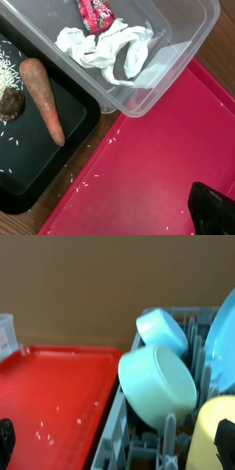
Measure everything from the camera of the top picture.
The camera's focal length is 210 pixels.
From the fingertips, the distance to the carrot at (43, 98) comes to 20.3 cm.
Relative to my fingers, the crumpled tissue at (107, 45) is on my right.
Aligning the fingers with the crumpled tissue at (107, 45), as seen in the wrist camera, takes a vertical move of 3.2 cm up.
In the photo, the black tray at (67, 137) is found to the left of the gripper.
